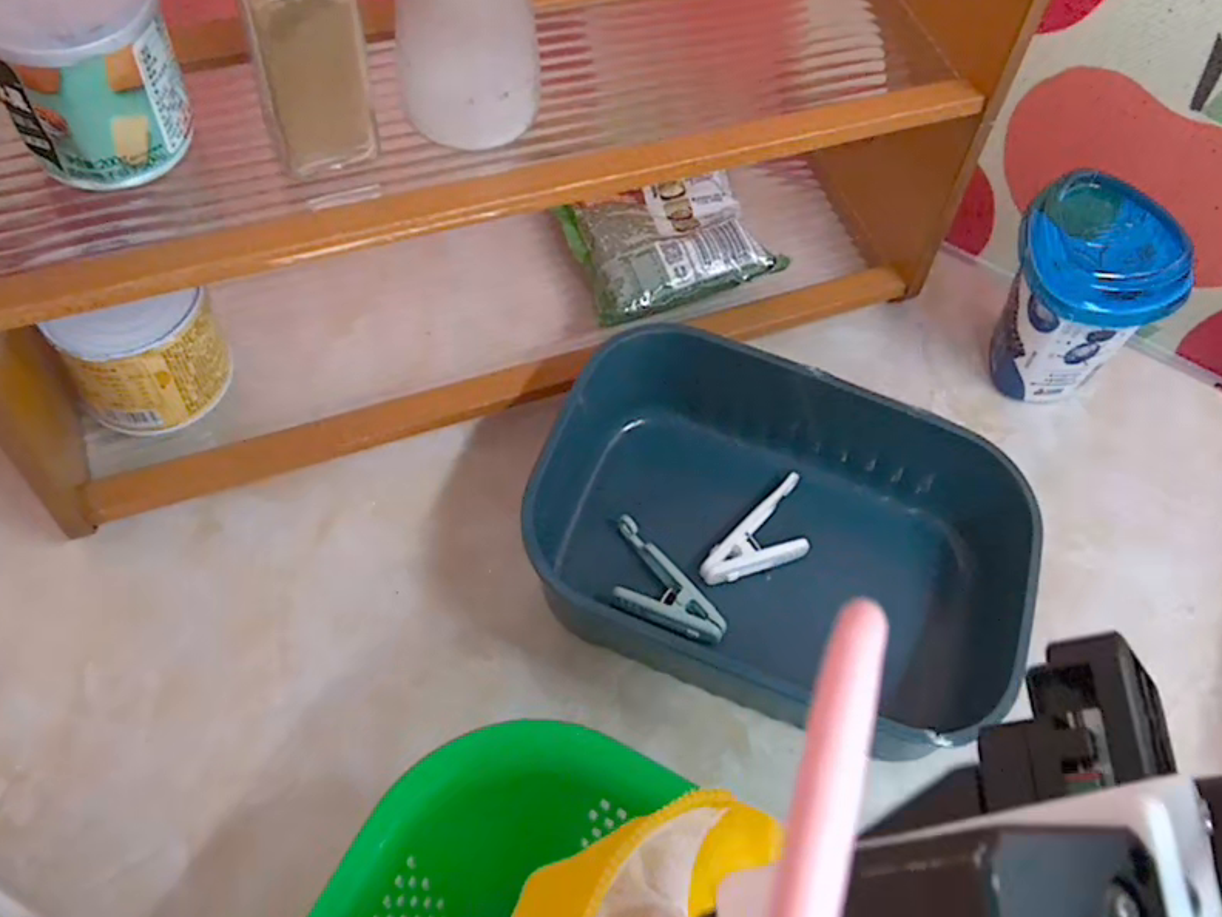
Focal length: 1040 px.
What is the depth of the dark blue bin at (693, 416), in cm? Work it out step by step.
Actual size: about 17.2 cm
Edge pixels: (730, 696), (852, 384)
Apparent size = sqrt((852 - 730)^2 + (696 - 384)^2) = 335 px
Depth = focal length * actual size / apparent size = 1040 * 17.2 / 335 = 53.4 cm
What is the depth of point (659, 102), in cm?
51.1
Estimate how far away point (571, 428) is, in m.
0.522
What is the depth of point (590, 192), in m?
0.469
